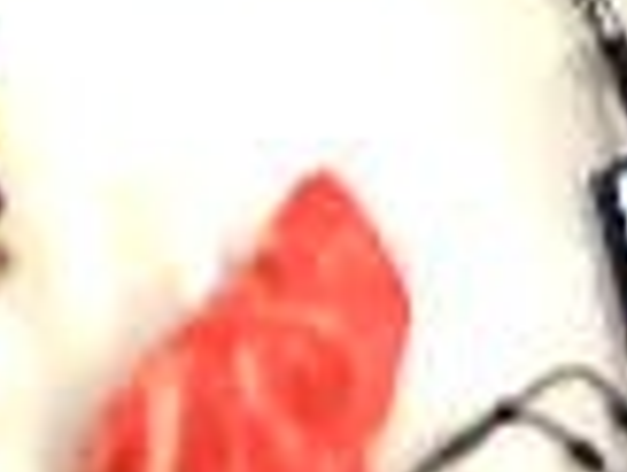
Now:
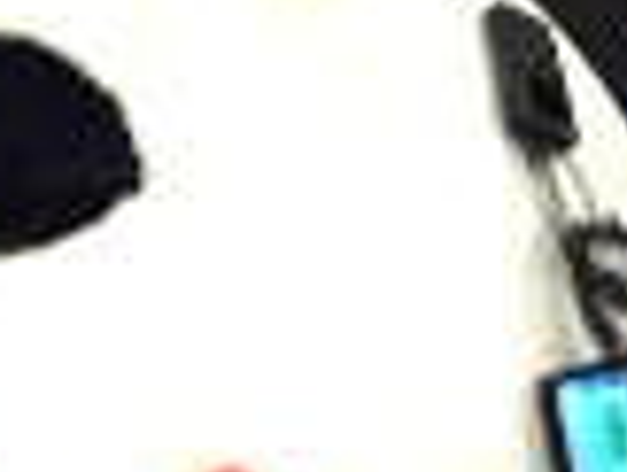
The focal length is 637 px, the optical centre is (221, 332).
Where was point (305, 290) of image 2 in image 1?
[366, 39]
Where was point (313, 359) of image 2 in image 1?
[380, 106]
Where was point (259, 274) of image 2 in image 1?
[319, 16]
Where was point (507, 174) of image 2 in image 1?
out of view
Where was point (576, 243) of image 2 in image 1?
[619, 54]
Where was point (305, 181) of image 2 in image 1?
out of view
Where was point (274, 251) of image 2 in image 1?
out of view
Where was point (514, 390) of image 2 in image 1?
[563, 195]
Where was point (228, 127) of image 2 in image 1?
out of view
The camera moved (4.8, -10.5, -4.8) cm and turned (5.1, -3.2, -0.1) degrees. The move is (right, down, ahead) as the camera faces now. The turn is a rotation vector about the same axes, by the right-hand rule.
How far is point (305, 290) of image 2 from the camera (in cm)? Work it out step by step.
Match in image 1: (366, 39)
Lens distortion: too large to triangulate
Estimated depth: about 37.1 cm
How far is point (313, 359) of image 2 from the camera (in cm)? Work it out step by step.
Match in image 1: (380, 106)
Lens distortion: too large to triangulate
Estimated depth: about 36.1 cm
